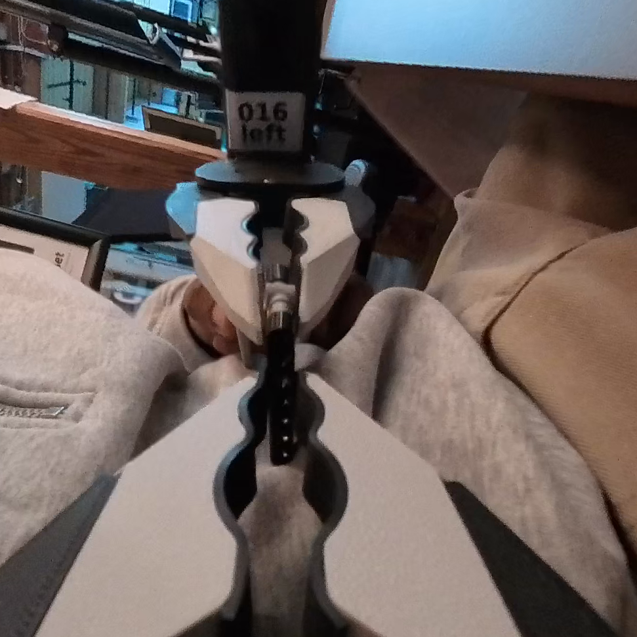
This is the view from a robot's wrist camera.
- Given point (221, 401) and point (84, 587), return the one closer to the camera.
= point (84, 587)
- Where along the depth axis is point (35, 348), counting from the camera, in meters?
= 0.192
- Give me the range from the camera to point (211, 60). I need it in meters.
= 1.510
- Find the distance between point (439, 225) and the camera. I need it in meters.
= 1.971
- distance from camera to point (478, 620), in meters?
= 0.064
